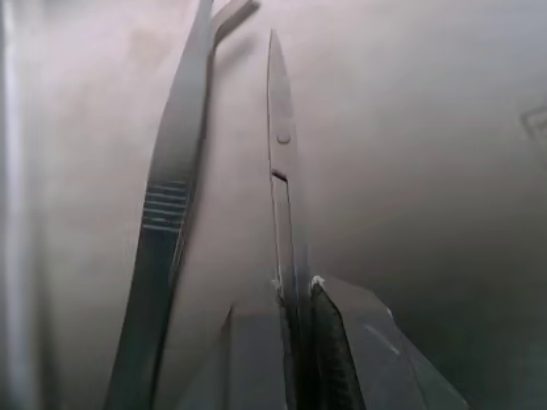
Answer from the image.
### Out of the metal tray located at (x=512, y=36) and point (x=451, y=406), which one is the farther away?
metal tray located at (x=512, y=36)

### Estimate the camera's range to point (x=245, y=241). (Unit: centimetres) Digits only.
11.1

### distance camera point (x=275, y=273)
(Unit: centimetres) Digits only.
10.7

### Is point (x=112, y=295) nearer to the camera than point (x=522, y=86), or the other way round?
point (x=112, y=295)

